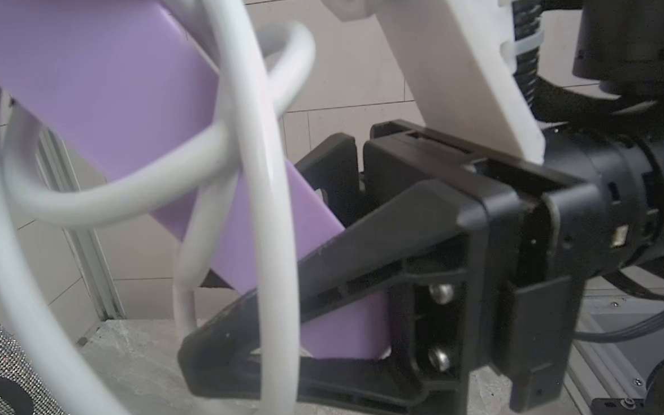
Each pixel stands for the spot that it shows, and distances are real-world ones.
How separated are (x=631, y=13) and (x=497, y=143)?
0.196ft

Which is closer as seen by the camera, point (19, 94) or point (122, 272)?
point (19, 94)

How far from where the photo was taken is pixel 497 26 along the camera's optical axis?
11.6 centimetres

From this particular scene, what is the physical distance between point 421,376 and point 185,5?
0.317 feet

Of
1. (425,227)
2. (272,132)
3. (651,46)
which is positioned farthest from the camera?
(651,46)

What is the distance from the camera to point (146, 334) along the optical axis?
0.595 metres

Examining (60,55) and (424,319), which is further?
(424,319)

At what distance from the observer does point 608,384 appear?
457 millimetres

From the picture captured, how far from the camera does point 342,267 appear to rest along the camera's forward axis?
88mm

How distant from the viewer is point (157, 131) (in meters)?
0.077

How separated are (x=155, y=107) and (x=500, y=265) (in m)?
0.082

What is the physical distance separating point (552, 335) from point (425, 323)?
0.030 metres

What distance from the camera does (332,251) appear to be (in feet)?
0.301

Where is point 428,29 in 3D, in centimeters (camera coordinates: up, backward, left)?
(4.3, -10.5, -2.5)

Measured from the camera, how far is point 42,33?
6.8 centimetres

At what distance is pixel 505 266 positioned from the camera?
0.090 meters

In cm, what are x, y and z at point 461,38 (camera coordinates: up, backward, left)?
(3.8, -9.8, -3.1)

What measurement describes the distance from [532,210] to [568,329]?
0.031 metres

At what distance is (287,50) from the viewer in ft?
0.254

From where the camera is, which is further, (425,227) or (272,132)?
(425,227)

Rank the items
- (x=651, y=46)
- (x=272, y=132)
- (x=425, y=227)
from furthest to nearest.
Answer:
1. (x=651, y=46)
2. (x=425, y=227)
3. (x=272, y=132)

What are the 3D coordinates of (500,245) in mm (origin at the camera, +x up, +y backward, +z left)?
(-9, -87, -37)
